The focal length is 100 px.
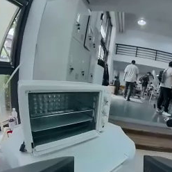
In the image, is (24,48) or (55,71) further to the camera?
(24,48)

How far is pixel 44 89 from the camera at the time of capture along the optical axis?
37.6 cm

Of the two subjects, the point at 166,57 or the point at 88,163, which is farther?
the point at 166,57

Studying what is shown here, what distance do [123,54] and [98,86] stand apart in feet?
16.468

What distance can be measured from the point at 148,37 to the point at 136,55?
1.156 meters

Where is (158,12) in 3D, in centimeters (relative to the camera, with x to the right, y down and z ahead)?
(144.8, -171.3, 177.0)

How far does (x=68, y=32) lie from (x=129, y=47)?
15.361 ft

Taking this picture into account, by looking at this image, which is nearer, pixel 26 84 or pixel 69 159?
pixel 69 159

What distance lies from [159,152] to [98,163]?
5.509ft

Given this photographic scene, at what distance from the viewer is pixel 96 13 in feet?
9.084

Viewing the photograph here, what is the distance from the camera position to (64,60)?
1.023m

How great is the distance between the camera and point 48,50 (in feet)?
3.567

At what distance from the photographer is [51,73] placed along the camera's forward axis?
3.538 feet

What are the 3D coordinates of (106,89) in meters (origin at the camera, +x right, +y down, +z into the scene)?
(0.105, 0.015, 0.540)

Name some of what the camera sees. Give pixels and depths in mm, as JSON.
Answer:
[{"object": "oven", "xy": [63, 113], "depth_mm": 465}]

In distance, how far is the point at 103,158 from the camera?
356mm

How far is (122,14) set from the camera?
4.723 meters

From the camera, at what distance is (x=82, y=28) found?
1.188 m
